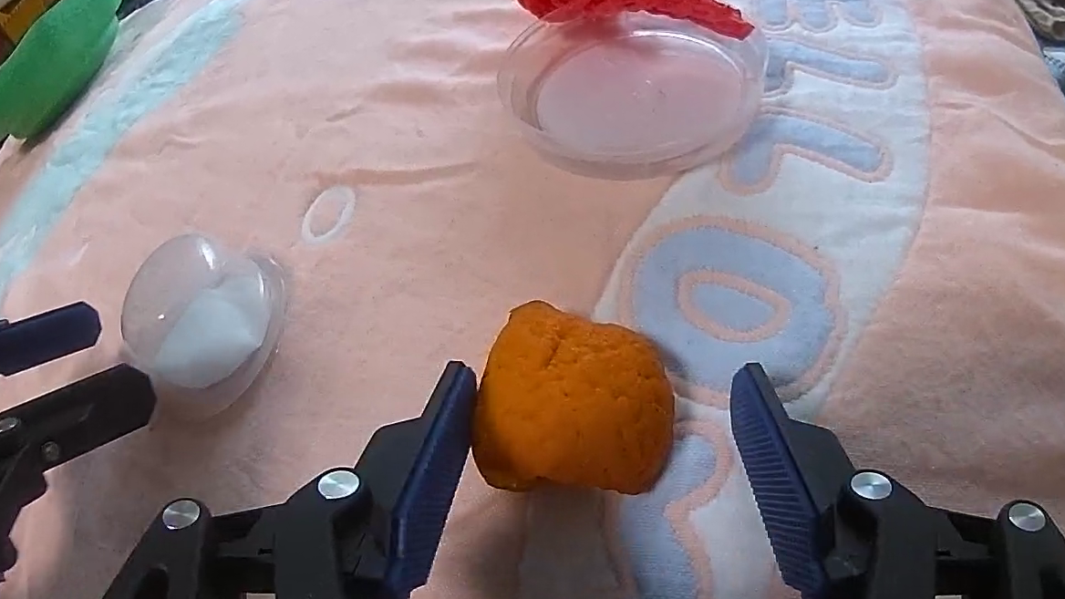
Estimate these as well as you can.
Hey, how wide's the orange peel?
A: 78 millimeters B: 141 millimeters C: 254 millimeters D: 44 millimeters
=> D
